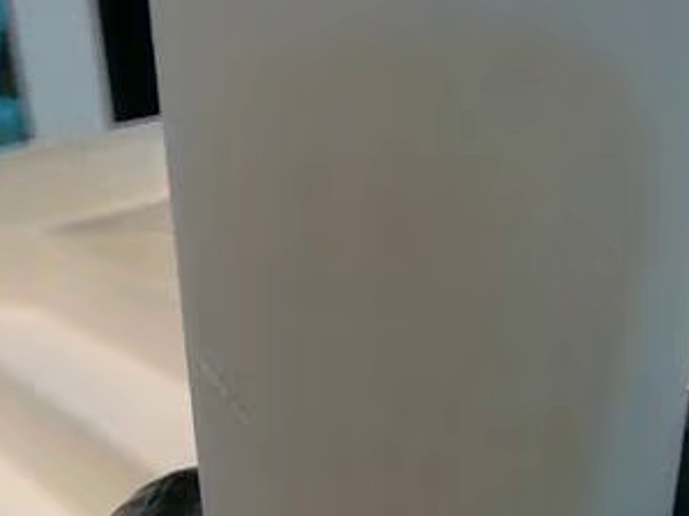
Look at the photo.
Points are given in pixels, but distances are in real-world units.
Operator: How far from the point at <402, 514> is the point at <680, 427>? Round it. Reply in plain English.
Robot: roughly 2 cm
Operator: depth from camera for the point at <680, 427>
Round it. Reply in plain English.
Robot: Close to 6 cm.
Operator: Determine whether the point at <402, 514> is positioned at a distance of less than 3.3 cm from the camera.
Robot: No
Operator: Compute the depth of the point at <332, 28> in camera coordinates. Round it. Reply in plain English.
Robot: 6 cm, roughly.
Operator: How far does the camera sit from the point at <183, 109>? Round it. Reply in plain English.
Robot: Approximately 6 cm.
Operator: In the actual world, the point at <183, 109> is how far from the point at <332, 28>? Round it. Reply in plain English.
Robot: Around 1 cm, point to point.
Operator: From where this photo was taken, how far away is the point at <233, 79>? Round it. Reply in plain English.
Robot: Approximately 6 cm.
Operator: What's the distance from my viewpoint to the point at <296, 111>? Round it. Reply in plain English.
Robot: 6 cm.
